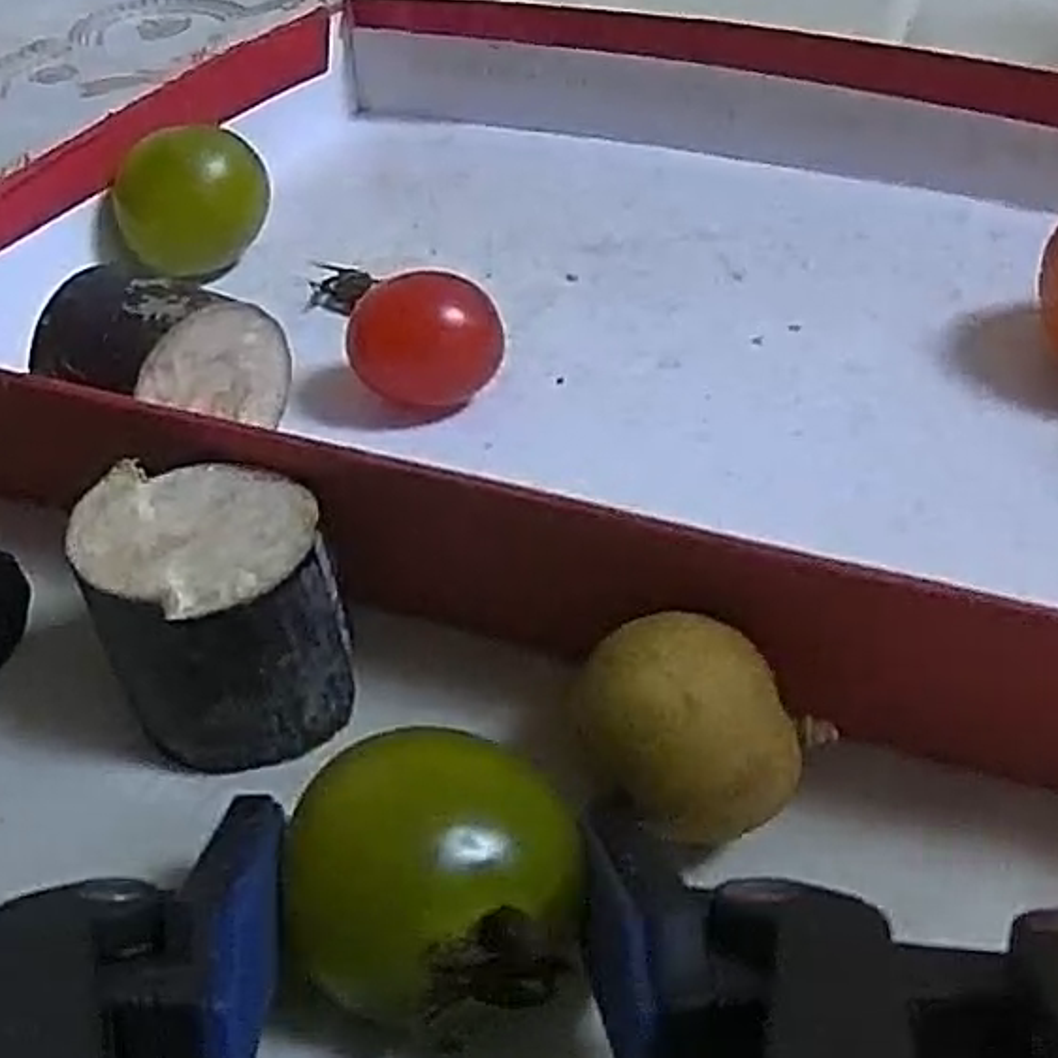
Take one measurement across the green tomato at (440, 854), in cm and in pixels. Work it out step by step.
True size ≈ 3.0 cm
Edge pixels: (393, 1027), (474, 734)
Apparent size = √((474 - 393)² + (1027 - 734)²) = 304 px
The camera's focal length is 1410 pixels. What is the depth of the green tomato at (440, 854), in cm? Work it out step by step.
Depth = focal length · true size / apparent size = 1410 · 3.0 / 304 = 13.9 cm
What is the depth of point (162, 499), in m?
0.192
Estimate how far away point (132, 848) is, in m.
0.180
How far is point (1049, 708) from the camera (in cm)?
16.2
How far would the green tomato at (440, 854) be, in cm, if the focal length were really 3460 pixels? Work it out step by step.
Depth = focal length · true size / apparent size = 3460 · 3.0 / 304 = 34.1 cm
